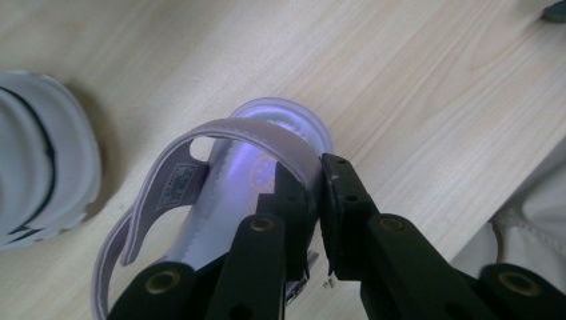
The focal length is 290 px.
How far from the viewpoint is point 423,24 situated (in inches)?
6.42

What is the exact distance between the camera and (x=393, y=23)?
0.530 feet

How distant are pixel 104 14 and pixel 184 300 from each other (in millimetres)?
160

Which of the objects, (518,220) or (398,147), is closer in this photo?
(398,147)

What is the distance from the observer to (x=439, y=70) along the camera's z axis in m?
0.165

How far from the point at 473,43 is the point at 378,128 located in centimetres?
7.5

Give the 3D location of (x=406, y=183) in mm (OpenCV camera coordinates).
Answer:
(71, 13, 167)

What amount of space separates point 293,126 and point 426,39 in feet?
0.304

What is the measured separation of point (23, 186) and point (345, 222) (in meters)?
0.124

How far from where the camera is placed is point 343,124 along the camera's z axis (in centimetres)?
16.3

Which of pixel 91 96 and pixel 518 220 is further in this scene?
pixel 518 220

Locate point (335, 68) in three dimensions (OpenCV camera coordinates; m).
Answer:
(0.029, -0.051, 0.161)

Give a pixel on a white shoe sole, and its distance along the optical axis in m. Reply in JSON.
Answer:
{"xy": [40, 166], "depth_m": 0.116}

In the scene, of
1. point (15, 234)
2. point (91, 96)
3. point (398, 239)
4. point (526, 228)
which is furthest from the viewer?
point (526, 228)

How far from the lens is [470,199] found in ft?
0.559

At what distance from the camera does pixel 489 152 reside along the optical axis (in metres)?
0.170

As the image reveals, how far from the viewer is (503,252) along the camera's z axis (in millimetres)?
275

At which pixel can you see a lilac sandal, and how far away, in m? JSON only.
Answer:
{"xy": [234, 180], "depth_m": 0.145}

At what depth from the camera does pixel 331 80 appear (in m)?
0.161
